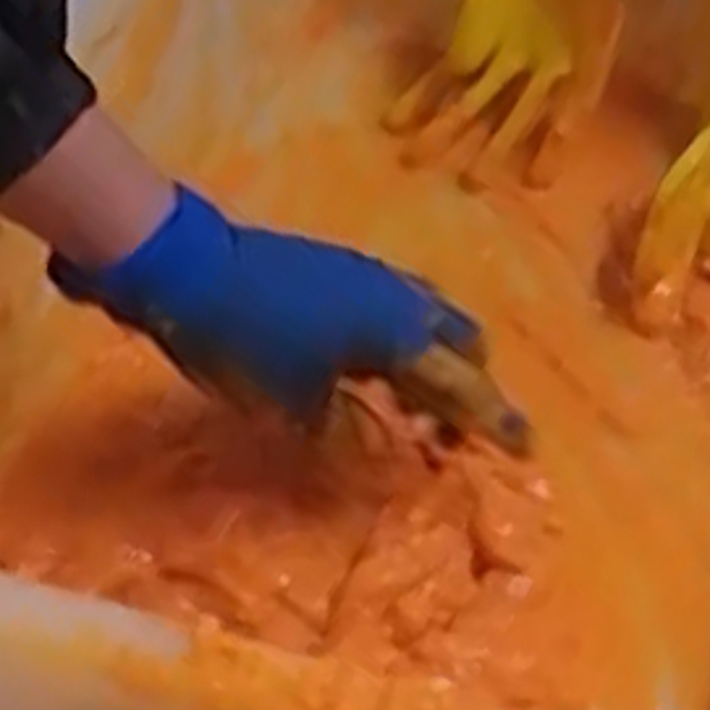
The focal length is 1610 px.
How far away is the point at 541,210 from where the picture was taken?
77.8 cm

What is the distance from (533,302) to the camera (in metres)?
0.742

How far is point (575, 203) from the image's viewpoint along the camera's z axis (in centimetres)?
77.1

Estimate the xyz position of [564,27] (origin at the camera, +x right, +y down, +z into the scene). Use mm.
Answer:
(102, -159, 783)

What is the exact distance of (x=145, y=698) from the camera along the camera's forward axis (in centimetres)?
45.5

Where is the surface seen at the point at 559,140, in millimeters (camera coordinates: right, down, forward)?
(100, -105, 786)

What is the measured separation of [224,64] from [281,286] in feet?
0.885

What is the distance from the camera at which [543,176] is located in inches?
30.86

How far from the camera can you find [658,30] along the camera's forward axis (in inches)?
31.50

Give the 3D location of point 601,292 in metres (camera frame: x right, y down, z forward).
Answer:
(0.117, -0.030, 0.762)

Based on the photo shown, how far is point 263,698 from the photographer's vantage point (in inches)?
17.44

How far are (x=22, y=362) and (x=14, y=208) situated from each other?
0.346 feet

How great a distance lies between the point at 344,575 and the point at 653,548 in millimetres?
133

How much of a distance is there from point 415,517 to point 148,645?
0.559ft

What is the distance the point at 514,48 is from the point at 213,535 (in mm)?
330

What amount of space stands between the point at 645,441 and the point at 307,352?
194 mm

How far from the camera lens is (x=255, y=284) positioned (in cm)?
54.8

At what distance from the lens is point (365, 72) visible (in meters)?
0.838
